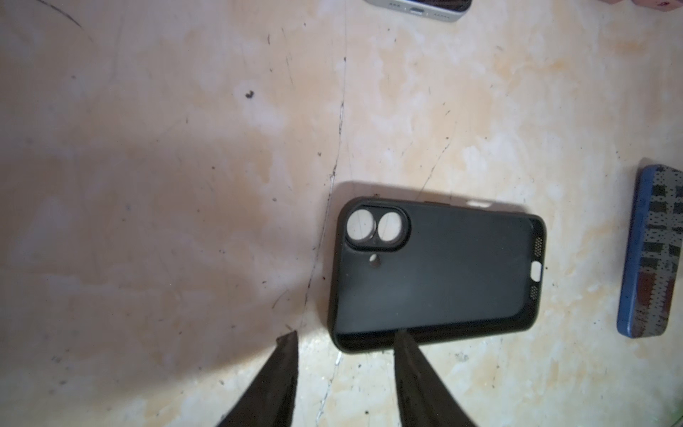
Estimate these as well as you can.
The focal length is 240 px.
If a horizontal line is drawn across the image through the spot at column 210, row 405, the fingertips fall above it.
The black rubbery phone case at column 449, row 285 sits 14.7 centimeters from the camera.
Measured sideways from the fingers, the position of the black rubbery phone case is 6.4 centimeters to the right.
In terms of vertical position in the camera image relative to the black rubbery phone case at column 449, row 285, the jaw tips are further down.
